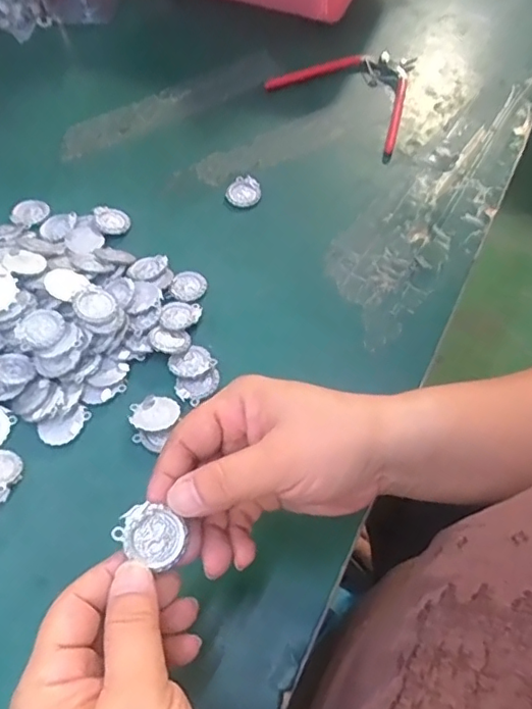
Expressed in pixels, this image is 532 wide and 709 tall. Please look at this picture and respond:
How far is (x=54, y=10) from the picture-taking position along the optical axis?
0.588 metres

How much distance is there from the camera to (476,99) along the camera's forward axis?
0.528 meters

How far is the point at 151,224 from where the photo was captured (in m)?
0.454

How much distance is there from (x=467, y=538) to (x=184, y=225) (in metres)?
0.313

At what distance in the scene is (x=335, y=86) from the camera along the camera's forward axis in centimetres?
53.8

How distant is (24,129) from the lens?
1.671ft

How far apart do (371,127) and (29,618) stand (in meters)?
0.456

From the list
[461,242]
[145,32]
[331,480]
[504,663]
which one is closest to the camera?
[504,663]

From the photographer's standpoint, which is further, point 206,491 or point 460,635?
point 206,491

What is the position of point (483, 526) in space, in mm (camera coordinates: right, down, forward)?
(94, 75, 248)

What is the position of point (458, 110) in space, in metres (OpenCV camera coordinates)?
(0.177, -0.224, 0.523)

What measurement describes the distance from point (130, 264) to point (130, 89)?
222mm

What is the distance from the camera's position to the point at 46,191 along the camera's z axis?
47.2cm

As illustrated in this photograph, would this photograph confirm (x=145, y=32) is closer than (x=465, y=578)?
No

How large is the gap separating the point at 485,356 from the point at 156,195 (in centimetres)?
96.9

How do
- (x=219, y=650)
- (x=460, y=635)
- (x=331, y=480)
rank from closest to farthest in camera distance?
1. (x=460, y=635)
2. (x=331, y=480)
3. (x=219, y=650)

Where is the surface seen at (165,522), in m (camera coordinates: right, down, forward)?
(-0.045, 0.075, 0.256)

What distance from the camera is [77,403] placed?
36.7 cm

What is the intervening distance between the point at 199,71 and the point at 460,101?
0.827 feet

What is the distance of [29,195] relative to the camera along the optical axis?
47.1 centimetres

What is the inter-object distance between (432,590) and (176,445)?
0.129 metres

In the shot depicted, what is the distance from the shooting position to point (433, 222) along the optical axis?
454 millimetres

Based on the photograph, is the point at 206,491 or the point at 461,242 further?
the point at 461,242
